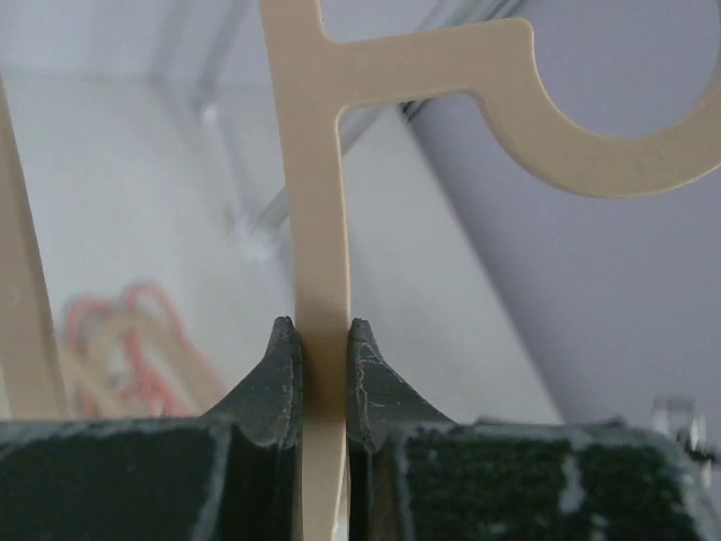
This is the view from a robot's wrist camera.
**Question:** The spot at (539, 369) vs the spot at (174, 362): is the first one nearer the camera?
**Answer:** No.

**Question:** Which lies at the greater depth: the spot at (356, 107) or the spot at (500, 349)?
**Answer:** Probably the spot at (500, 349).

**Question:** Estimate how far from the lens the spot at (112, 77) is. Report lengths in inches.
**Answer:** 22.4 inches from the camera.

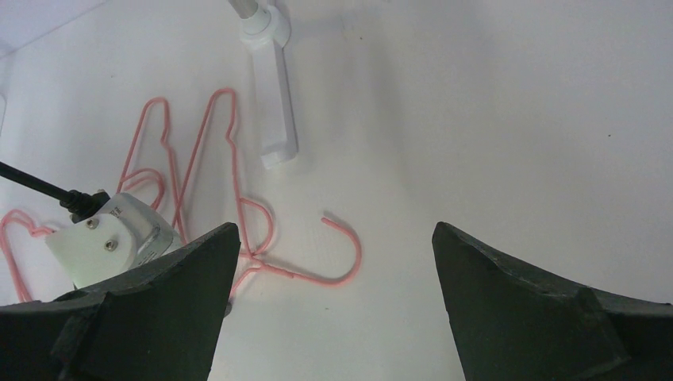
**Question:** The spot at (229, 210) vs the spot at (490, 295): is the first one nearer the camera?
**Answer:** No.

**Question:** Which lies at the greater depth: the spot at (355, 127) or the spot at (552, 171)?
**Answer:** Probably the spot at (355, 127).

**Question:** Estimate how far from the lens the spot at (378, 88) is. Report lengths in inches.
**Answer:** 13.3 inches from the camera.

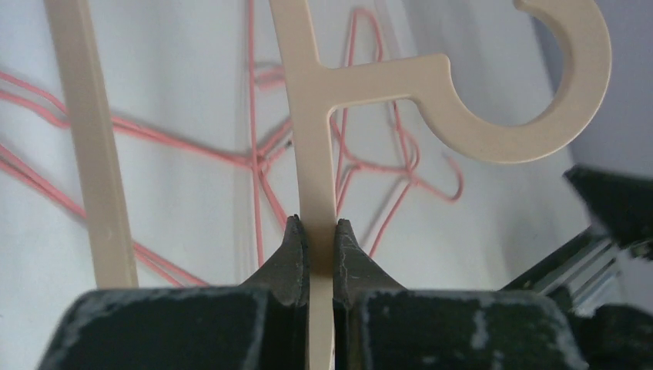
**Question:** The spot at (528, 99) vs the spot at (22, 173): is the first one nearer the camera?
**Answer:** No.

**Question:** Which lies at the greater depth: the spot at (632, 42) or the spot at (527, 340)?
**Answer:** Probably the spot at (632, 42).

**Question:** Estimate how far from the lens the spot at (448, 247) is. Report lengths in inches.
**Answer:** 17.2 inches from the camera.

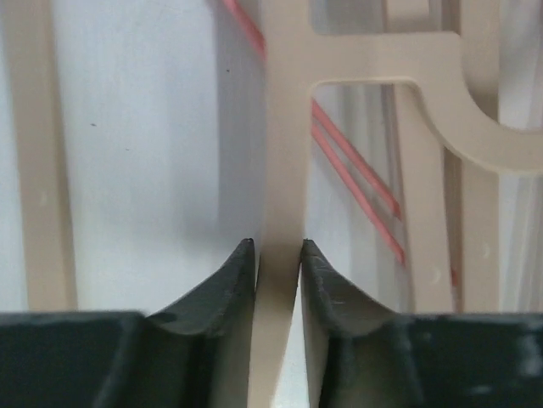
**Question:** Which lies at the greater depth: the spot at (521, 290) or the spot at (331, 38)?
**Answer:** Probably the spot at (521, 290).

**Question:** Estimate how far from the lens the spot at (363, 248) is. Report lengths in inches.
**Answer:** 6.2 inches from the camera.

